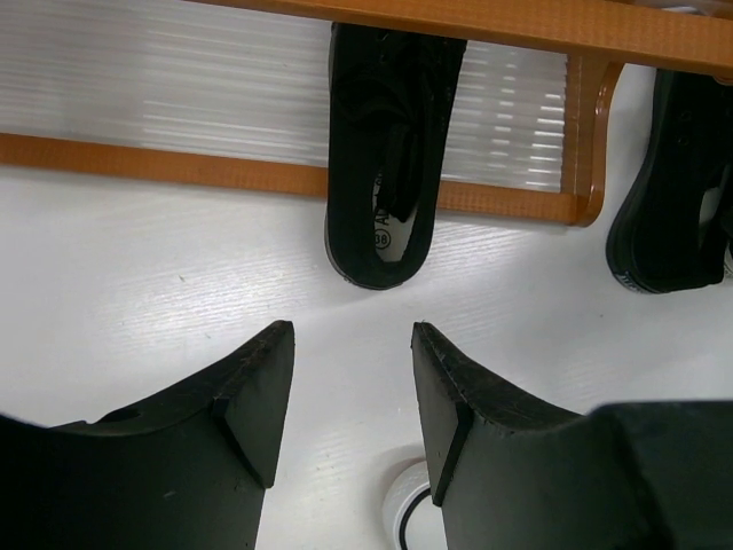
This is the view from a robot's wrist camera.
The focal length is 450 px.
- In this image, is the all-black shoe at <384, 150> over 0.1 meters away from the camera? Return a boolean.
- true
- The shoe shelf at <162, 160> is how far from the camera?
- about 0.298 meters
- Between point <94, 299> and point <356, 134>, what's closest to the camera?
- point <356, 134>
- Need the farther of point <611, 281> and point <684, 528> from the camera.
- point <611, 281>
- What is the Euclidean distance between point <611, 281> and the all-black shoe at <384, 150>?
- about 0.217 meters
